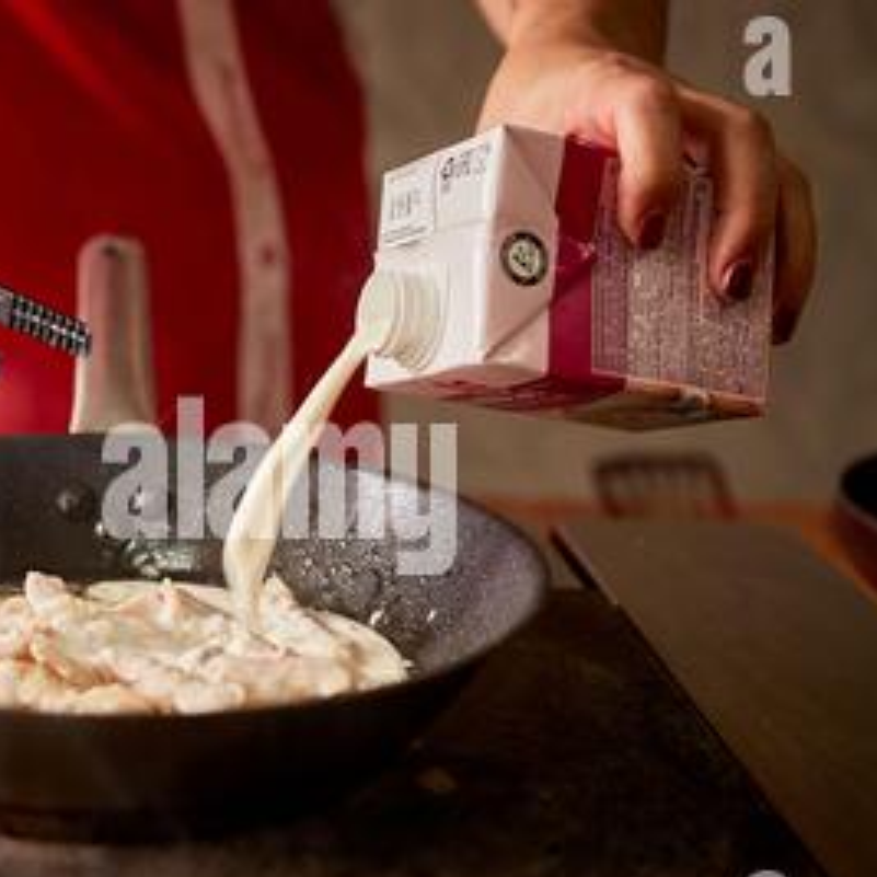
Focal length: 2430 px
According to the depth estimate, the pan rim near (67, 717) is 653 mm from the camera.
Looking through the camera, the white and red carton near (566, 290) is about 759 mm away.
